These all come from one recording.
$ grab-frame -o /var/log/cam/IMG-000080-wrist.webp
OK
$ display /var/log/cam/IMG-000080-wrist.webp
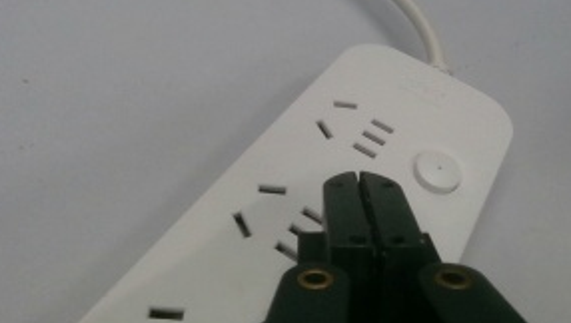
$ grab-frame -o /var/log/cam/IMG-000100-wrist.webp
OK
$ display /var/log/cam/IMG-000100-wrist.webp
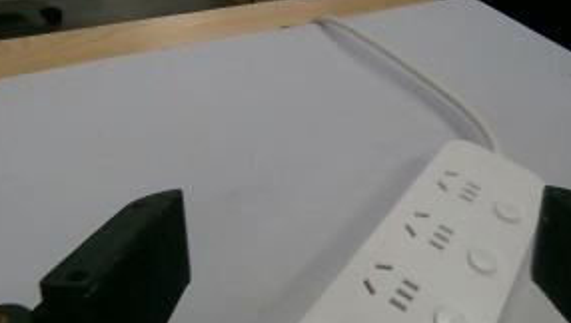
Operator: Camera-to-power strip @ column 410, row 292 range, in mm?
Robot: 182 mm
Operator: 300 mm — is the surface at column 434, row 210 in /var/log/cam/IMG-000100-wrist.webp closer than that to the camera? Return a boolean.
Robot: True
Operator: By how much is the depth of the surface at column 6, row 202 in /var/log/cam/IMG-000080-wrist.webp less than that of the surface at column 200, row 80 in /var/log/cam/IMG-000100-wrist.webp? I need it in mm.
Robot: 198 mm
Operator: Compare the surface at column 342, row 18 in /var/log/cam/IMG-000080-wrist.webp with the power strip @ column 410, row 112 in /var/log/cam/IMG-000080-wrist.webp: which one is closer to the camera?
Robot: The power strip @ column 410, row 112 in /var/log/cam/IMG-000080-wrist.webp
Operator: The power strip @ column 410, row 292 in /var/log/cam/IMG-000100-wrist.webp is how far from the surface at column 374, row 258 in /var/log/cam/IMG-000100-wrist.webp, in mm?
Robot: 22 mm
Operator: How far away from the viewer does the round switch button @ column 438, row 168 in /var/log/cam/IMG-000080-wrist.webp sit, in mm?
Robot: 127 mm
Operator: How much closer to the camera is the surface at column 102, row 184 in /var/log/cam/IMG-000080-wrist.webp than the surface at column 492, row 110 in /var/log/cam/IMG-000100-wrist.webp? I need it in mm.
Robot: 201 mm
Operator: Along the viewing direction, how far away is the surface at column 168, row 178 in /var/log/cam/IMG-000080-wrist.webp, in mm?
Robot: 154 mm
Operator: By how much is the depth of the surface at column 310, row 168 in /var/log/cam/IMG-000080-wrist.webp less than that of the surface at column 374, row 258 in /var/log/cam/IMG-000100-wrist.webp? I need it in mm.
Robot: 69 mm
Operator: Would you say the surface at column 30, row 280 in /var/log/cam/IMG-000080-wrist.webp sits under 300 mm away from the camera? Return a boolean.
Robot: True
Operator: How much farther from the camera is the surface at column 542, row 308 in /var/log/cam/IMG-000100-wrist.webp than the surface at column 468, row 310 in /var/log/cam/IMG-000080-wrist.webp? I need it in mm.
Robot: 156 mm
